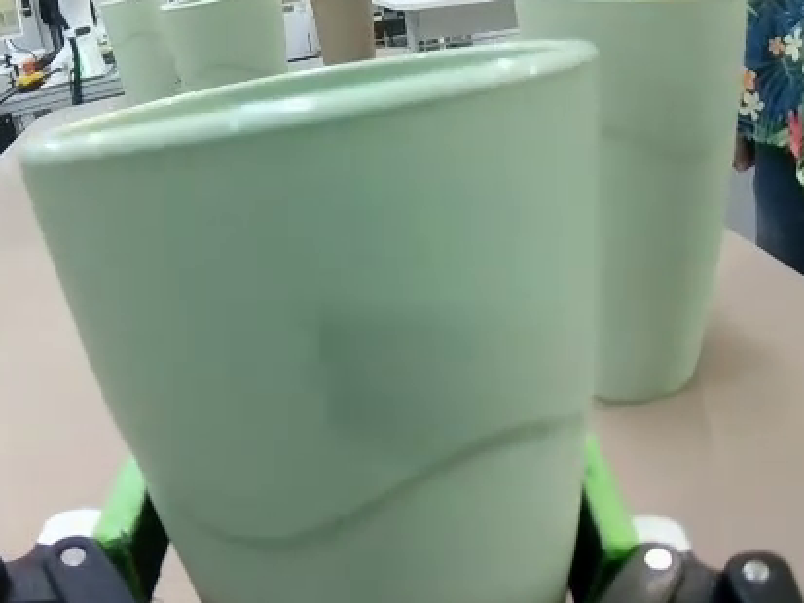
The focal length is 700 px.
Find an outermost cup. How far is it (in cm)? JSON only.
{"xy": [333, 304], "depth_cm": 6.4}
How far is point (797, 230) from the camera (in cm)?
67.5
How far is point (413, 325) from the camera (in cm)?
6.5
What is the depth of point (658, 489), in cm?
22.3
